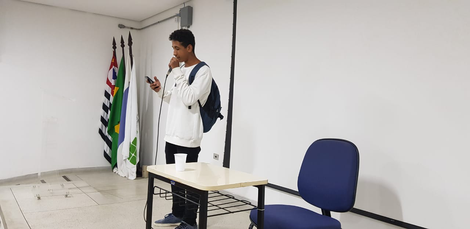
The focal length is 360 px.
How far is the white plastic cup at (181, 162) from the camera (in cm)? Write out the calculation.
Endpoints: (180, 153), (180, 171)
Real size ≈ 10.2 cm
Size in pixels = 171 - 153 = 18 px
Distance = focal length * real size / size in pixels = 360 * 10.2 / 18 = 204.0 cm
